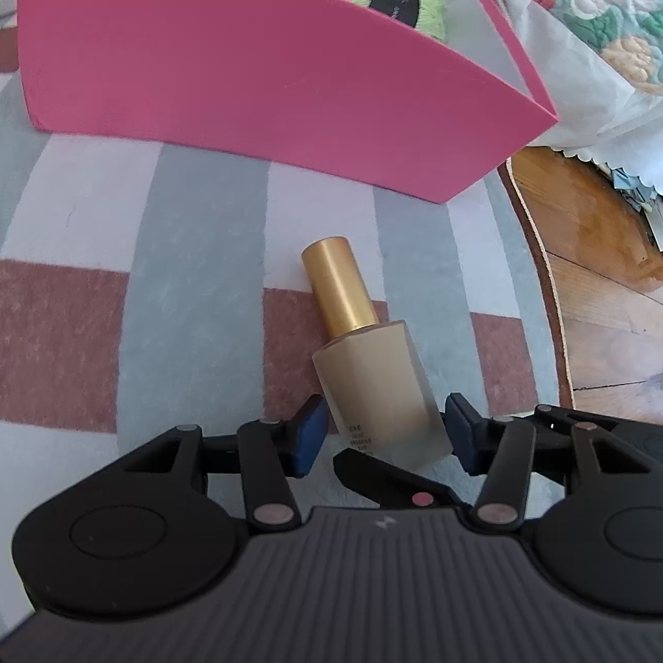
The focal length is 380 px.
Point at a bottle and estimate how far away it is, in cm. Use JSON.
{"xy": [383, 406], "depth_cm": 14.6}
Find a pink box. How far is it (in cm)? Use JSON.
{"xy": [329, 86], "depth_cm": 15.0}
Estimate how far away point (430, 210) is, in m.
0.26
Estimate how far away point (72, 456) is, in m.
0.10
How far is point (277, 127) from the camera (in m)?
0.17
